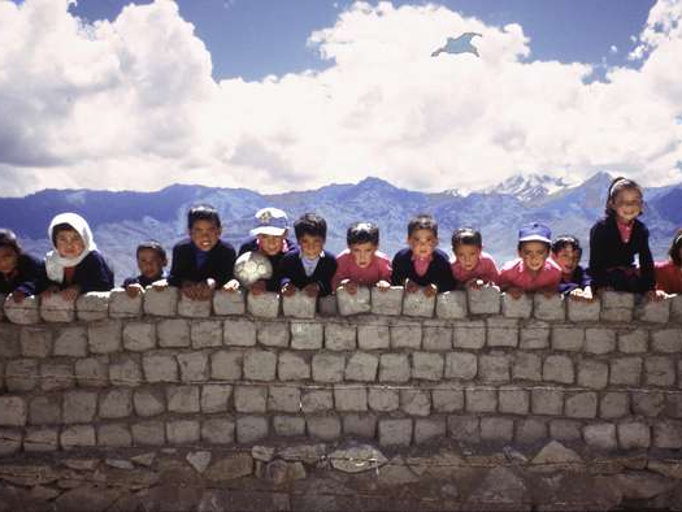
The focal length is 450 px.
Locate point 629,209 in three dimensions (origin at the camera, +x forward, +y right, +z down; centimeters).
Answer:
(384, 249, -40)

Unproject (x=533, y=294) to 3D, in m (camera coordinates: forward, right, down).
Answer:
(3.87, 1.66, 0.33)

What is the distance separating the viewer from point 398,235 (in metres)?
22.6

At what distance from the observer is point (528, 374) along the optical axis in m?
3.89

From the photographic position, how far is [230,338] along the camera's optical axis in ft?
12.8

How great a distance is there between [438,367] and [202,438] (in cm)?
216

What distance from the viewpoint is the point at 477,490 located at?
3829 mm

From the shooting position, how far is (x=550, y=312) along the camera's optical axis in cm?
383

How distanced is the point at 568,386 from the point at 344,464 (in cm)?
205

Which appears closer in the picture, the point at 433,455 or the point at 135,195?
the point at 433,455

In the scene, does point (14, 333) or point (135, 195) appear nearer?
point (14, 333)

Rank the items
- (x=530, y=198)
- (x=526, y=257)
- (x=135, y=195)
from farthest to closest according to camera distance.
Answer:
(x=530, y=198) → (x=135, y=195) → (x=526, y=257)

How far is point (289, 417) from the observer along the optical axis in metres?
3.97

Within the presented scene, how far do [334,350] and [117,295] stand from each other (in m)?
1.91

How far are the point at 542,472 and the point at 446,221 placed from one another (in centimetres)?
2283

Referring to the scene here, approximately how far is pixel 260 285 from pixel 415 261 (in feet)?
4.46

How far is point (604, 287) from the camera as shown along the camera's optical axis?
3818mm

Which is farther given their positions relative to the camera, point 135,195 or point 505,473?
point 135,195

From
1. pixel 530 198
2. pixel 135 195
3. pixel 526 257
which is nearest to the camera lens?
pixel 526 257

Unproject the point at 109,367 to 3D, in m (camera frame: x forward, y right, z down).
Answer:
(3.95, -1.99, 0.96)

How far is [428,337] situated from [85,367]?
9.70 feet

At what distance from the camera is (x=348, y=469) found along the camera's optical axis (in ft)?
12.7

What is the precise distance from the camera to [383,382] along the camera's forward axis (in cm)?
393
